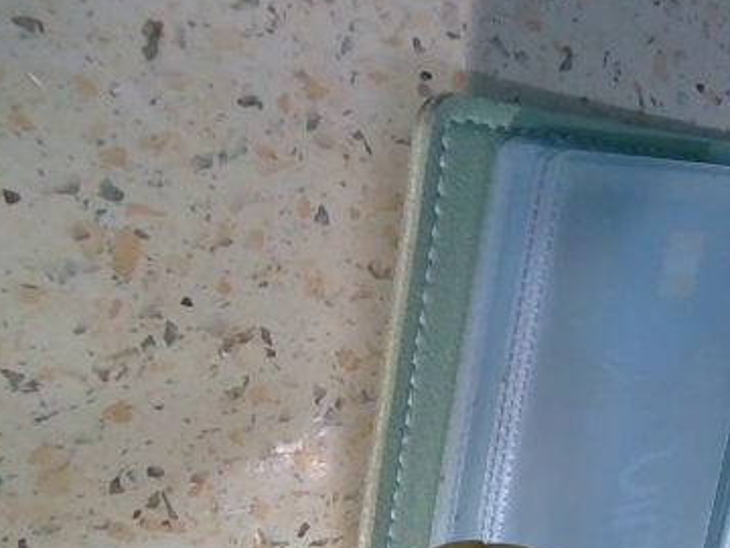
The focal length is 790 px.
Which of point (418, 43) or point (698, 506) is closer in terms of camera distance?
point (418, 43)

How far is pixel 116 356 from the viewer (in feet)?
0.326

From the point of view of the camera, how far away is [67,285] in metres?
0.095

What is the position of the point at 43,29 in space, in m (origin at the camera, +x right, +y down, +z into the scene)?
(-0.033, -0.026, 0.088)

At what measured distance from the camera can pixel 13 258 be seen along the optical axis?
9.2 centimetres

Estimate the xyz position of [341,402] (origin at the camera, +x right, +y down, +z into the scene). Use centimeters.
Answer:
(-0.3, 1.8, 11.4)

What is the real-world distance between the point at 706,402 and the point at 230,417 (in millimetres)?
83

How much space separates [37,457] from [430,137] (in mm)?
61

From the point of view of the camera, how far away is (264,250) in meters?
0.104

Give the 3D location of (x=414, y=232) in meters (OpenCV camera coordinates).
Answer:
(0.007, -0.005, 0.102)

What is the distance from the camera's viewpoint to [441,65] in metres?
0.108

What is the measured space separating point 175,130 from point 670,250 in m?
0.075

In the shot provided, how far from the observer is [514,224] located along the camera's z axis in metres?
0.107

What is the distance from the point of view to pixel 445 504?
0.376 feet

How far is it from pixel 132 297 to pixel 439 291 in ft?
0.125

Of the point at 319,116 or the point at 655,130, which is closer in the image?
the point at 319,116

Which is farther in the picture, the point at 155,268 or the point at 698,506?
the point at 698,506

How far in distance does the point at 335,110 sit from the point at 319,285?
23 mm

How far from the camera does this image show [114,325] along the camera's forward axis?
0.323ft

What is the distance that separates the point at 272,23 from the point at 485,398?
0.188ft

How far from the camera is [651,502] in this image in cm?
13.3
